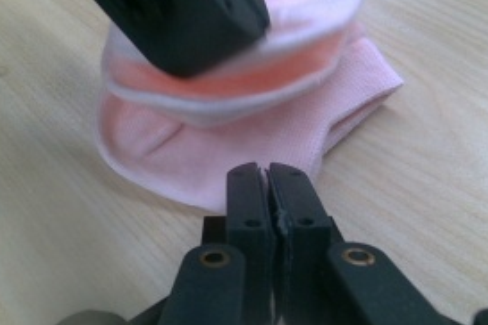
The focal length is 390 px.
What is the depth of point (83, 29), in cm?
16.4
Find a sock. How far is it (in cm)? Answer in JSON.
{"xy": [210, 154], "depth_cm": 11.3}
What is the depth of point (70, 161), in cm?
12.8
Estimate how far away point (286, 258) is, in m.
0.071
